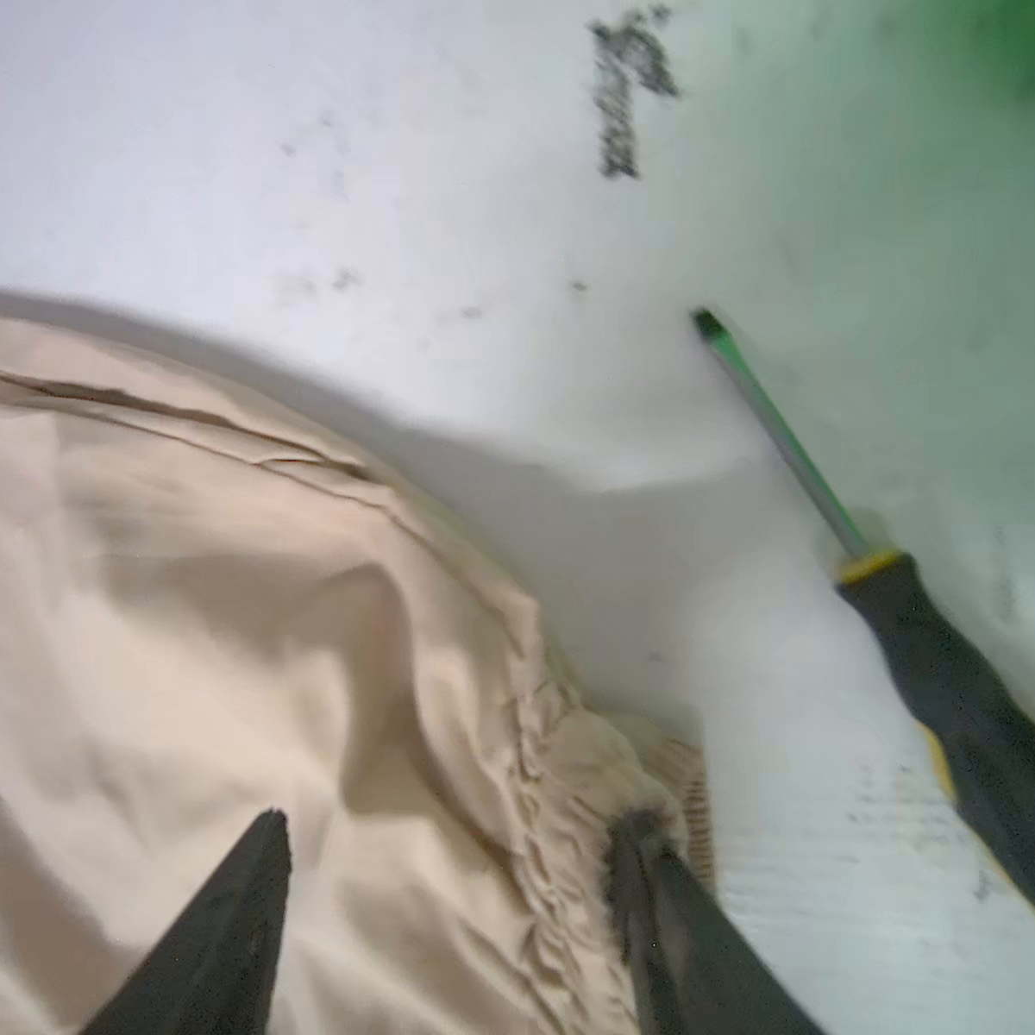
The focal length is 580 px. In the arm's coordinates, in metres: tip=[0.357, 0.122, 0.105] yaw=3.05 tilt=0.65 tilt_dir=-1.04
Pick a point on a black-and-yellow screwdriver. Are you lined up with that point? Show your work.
Black-and-yellow screwdriver: at (1020, 788)
Spot straight below the gripper: (567, 697)
Error right in the image ≈ 0.099 m
Error up in the image ≈ -0.003 m
Image right, in the arm's axes = (cos(yaw), sin(yaw)) = (cos(3.05), sin(3.05)) = (-0.996, 0.091)
Image up, in the arm's axes = (-sin(yaw), cos(yaw)) = (-0.091, -0.996)
Move = error right × image right + error up × image up = 0.099 × (-0.996, 0.091) + (-0.003) × (-0.091, -0.996) = (-0.098, 0.012) m
Target = tip + move = (0.357, 0.122) + (-0.098, 0.012) = (0.259, 0.134) m
Distance to move = √((-0.098)² + 0.012²) = 0.099 m
Lined up (within 0.02 m)? 0.099 ≥ 0.02, so no
